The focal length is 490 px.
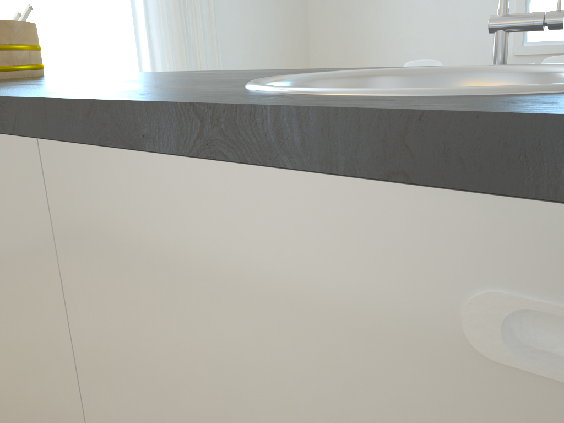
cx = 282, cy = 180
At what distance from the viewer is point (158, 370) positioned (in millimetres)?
453

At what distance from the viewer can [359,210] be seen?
288 millimetres

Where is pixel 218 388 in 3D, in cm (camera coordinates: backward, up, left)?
(-41, -17, 5)

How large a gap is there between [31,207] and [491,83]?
58 cm

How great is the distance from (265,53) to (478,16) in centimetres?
177

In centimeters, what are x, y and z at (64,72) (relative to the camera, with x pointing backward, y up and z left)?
(-292, 64, 130)

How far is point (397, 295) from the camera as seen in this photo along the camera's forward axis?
286mm

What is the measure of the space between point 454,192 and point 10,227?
519 mm

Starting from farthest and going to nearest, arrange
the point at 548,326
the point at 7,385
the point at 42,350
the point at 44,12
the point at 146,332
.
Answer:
the point at 44,12, the point at 7,385, the point at 42,350, the point at 146,332, the point at 548,326

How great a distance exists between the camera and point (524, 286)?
0.79ft

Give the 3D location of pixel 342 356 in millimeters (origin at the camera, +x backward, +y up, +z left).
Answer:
(-321, -115, -40)

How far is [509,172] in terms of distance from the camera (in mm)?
234

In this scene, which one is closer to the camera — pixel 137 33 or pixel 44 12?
pixel 44 12

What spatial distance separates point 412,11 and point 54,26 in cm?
284

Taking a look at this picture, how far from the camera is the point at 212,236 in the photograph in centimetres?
37

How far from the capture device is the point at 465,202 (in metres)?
0.25

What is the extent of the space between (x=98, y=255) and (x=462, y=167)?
0.36 metres

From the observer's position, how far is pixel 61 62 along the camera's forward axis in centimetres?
290

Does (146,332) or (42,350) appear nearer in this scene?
(146,332)

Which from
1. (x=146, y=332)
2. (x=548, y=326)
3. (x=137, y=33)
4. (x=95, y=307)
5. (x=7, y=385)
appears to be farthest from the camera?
(x=137, y=33)

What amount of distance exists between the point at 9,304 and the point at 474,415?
1.89ft

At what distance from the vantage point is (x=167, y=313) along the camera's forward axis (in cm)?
43

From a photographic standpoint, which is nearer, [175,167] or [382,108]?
[382,108]
